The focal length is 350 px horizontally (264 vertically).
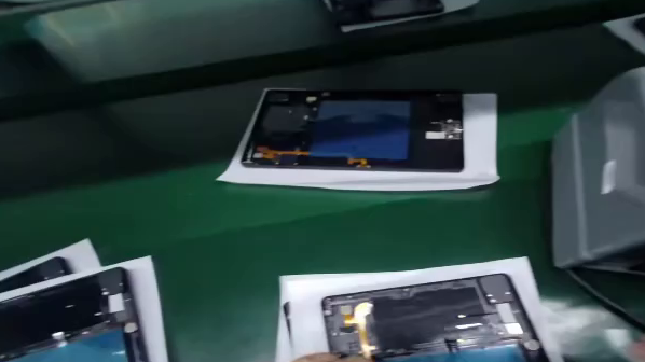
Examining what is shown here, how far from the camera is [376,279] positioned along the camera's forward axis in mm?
270

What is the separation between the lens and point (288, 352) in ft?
0.776

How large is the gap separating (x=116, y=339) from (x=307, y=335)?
158 millimetres

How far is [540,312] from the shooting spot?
0.232m

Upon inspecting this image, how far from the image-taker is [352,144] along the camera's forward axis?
416 millimetres

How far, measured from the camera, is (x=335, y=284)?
271mm

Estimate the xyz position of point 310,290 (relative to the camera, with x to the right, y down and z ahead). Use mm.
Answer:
(-11, 118, 271)

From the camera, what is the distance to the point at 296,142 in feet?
1.410

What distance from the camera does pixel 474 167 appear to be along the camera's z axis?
36.1 centimetres

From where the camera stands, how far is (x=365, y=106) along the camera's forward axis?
460 mm

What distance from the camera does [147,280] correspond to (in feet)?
1.014

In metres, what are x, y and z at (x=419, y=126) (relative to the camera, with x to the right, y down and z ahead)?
(0.111, -0.078, 0.422)

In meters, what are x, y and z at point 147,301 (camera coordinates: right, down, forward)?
(-0.152, 0.136, 0.292)
